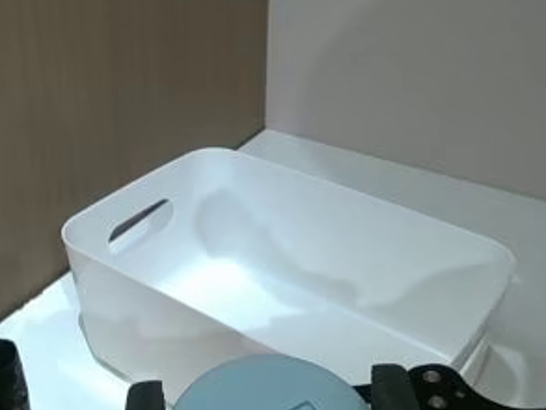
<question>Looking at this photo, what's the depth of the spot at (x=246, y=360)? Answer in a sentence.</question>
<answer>The distance between the camera and the spot at (x=246, y=360) comes out to 0.184 m.</answer>
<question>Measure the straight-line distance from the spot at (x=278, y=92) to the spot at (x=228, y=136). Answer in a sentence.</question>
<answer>Going straight from the spot at (x=278, y=92) to the spot at (x=228, y=136) covers 0.098 m.</answer>
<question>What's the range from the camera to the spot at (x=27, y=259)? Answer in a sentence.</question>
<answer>Measured from the camera, the spot at (x=27, y=259) is 0.645 m away.</answer>
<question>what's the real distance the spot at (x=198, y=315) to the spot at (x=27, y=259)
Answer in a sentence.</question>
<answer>The distance from the spot at (x=198, y=315) to the spot at (x=27, y=259) is 0.241 m.</answer>
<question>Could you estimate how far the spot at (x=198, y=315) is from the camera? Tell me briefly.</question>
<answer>The spot at (x=198, y=315) is at a depth of 0.475 m.</answer>
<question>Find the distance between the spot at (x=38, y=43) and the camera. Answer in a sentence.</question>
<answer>The estimated depth of the spot at (x=38, y=43) from the camera is 0.581 m.</answer>
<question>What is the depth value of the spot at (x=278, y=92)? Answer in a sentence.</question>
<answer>From where the picture was taken, the spot at (x=278, y=92) is about 0.947 m away.</answer>
